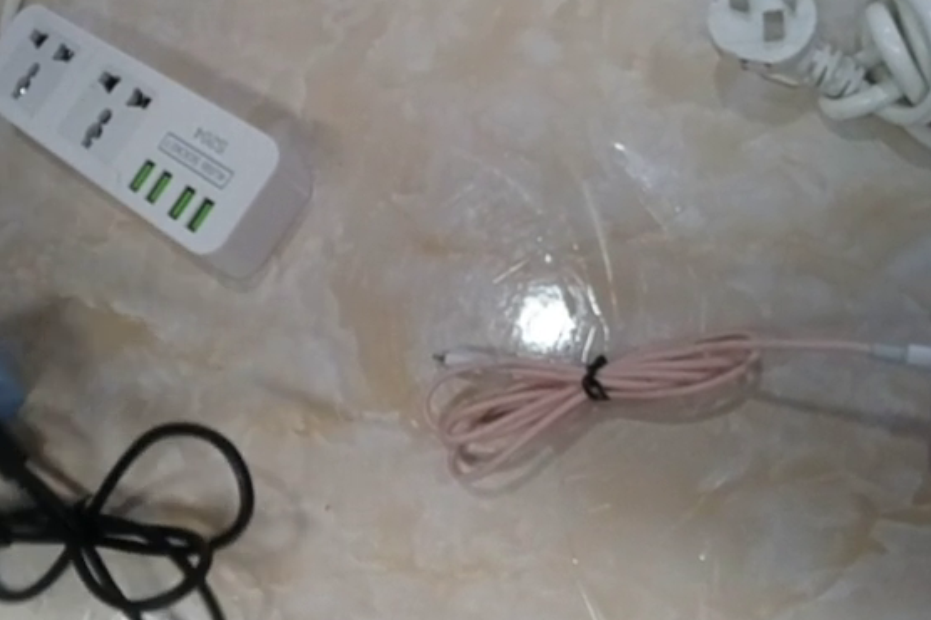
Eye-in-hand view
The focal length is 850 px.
Suppose the robot is aiming for the white power strip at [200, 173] but is positioned above the white adapter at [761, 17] by mistake. To fix this, should it move left or right?
Answer: left
Scanning the photo bottom row first and moving up, which gets encountered earlier, the white power strip or the white adapter?
Answer: the white power strip
For someone standing across from the camera and looking straight back at it, is the white power strip to the right or left of the white adapter?
Answer: right
